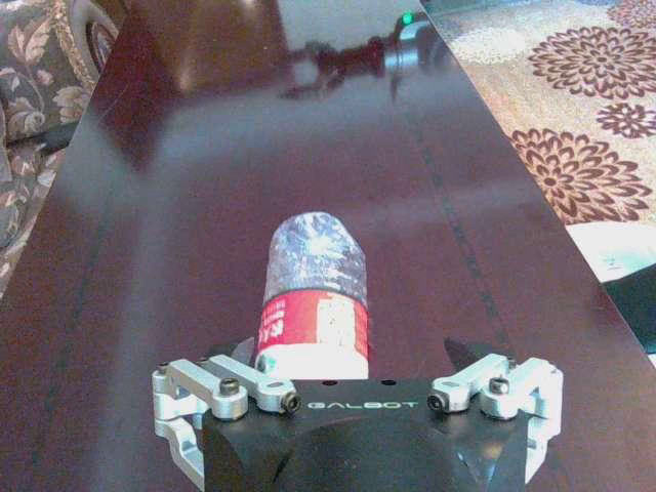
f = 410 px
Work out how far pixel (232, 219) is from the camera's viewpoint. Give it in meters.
0.351 meters
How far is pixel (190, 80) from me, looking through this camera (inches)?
19.9 inches
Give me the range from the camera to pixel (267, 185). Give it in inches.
14.7 inches
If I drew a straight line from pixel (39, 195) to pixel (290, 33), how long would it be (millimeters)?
858 millimeters
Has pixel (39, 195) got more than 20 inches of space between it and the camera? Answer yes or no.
yes
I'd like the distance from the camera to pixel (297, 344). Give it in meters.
0.205 meters
